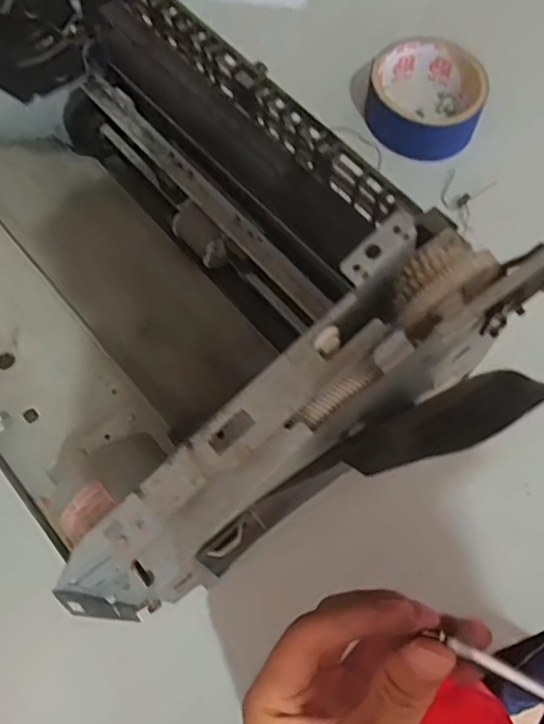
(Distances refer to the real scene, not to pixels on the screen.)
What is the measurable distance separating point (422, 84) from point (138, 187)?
0.805ft

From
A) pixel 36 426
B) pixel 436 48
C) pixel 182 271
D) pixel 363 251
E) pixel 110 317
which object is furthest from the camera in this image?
pixel 436 48

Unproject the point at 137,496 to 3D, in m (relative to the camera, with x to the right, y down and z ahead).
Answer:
(-0.042, 0.042, 0.177)

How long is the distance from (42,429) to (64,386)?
2.4 centimetres

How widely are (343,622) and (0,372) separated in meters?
0.202

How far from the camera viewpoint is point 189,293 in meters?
0.345

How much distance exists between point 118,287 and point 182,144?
97mm

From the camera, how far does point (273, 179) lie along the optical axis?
30.9cm

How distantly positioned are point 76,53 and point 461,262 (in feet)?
1.022

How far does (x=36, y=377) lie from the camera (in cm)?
28.8

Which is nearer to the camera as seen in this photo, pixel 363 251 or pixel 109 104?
pixel 363 251

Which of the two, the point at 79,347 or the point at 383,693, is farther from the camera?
the point at 79,347

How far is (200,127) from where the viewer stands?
336 mm

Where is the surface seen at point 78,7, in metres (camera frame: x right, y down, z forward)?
(-0.113, -0.205, 0.360)

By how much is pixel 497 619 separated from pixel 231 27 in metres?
0.504

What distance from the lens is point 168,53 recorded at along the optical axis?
1.090ft

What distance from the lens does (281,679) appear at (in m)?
0.215

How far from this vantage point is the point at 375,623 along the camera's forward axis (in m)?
0.197

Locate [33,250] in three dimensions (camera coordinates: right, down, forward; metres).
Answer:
(-0.128, -0.059, 0.320)

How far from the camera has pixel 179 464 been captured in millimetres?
177

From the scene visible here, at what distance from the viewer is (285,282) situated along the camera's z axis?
12.95 inches

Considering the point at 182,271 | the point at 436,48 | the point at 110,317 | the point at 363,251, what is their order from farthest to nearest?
1. the point at 436,48
2. the point at 182,271
3. the point at 110,317
4. the point at 363,251

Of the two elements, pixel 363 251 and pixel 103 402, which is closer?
pixel 363 251
